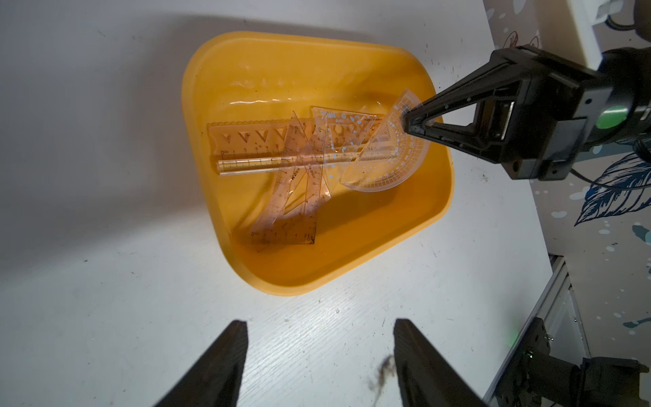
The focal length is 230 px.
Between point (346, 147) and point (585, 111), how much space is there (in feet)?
0.557

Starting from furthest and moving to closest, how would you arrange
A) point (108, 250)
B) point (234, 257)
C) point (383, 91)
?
1. point (383, 91)
2. point (108, 250)
3. point (234, 257)

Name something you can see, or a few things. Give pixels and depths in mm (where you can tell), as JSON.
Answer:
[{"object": "pink stencil ruler", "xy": [246, 139], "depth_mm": 201}, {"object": "clear protractor", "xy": [384, 165]}, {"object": "rulers", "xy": [285, 164], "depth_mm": 214}, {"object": "storage box", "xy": [349, 264], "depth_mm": 170}]

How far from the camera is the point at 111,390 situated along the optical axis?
14.8cm

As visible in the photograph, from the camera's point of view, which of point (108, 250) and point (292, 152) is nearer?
point (108, 250)

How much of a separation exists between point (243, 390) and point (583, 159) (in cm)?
29.9

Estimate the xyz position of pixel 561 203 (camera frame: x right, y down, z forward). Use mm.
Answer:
(585, 10, 555)

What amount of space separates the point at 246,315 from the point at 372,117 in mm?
230

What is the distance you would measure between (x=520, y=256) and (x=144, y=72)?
638 millimetres

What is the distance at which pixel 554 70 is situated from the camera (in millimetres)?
145

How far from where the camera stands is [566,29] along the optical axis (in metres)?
0.137

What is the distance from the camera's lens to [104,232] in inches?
6.04

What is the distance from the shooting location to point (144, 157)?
0.550 ft

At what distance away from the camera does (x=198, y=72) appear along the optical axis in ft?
0.438

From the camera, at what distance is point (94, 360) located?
0.145 metres

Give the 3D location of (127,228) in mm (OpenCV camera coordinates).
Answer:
(-136, 19, 160)

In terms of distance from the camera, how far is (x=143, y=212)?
164mm

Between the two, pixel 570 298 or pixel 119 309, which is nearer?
pixel 119 309
